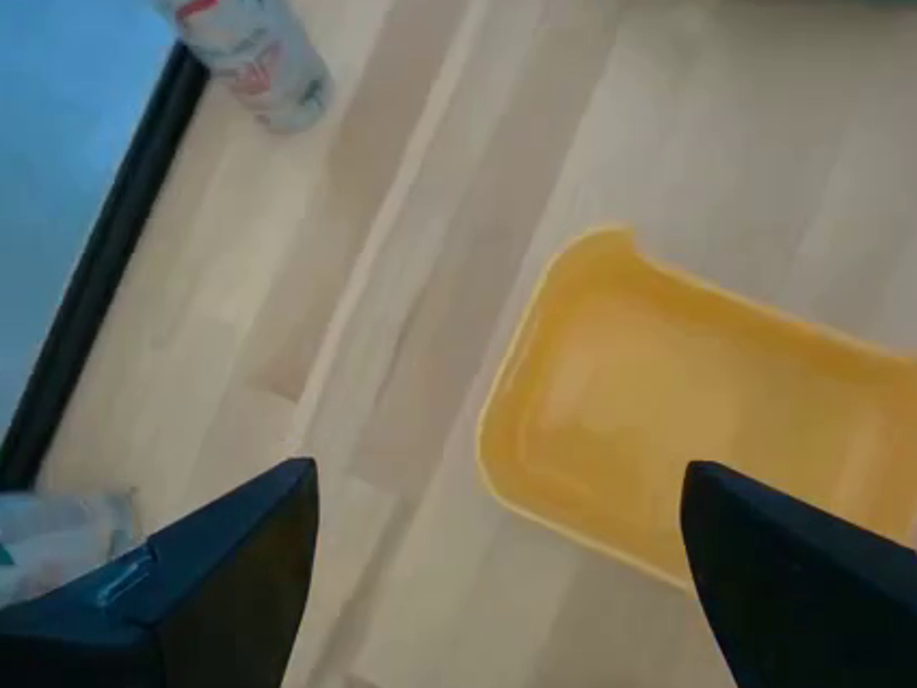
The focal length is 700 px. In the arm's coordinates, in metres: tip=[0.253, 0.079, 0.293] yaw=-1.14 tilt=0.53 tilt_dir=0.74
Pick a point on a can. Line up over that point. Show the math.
Can: at (243, 31)
Spot straight below the gripper: (528, 487)
Gap right in the picture: about -0.132 m
Gap up in the picture: about 0.223 m
Picture right, in the arm's axes = (cos(yaw), sin(yaw)) = (cos(-1.14), sin(-1.14)) = (0.418, -0.909)
Picture up, in the arm's axes = (-sin(yaw), cos(yaw)) = (0.909, 0.418)
Move = gap right * picture right + gap up * picture up = -0.132 * (0.418, -0.909) + 0.223 * (0.909, 0.418) = (0.148, 0.213) m
New position = tip + move = (0.253, 0.079) + (0.148, 0.213) = (0.401, 0.292) m
Distance to move = sqrt(0.148^2 + 0.213^2) = 0.259 m
Lined up before the move (within 0.02 m)? 0.259 >= 0.02, so no
